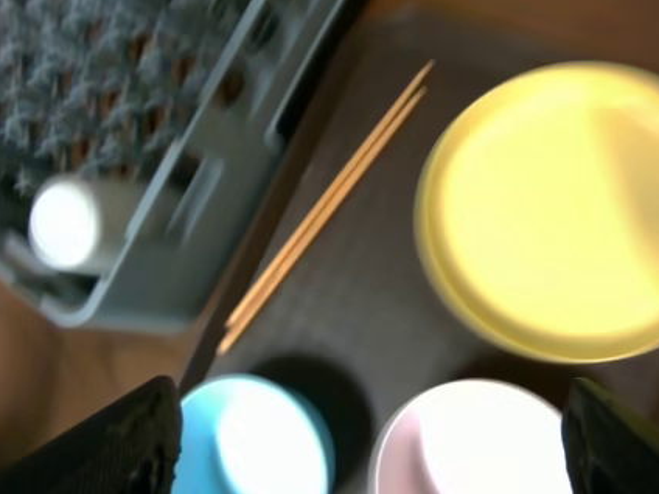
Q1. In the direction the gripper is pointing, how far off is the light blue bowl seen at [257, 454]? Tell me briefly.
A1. Still 18.8 centimetres.

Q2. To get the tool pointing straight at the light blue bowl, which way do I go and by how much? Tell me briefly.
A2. Move the gripper 7.8 centimetres left and 21.8 centimetres down.

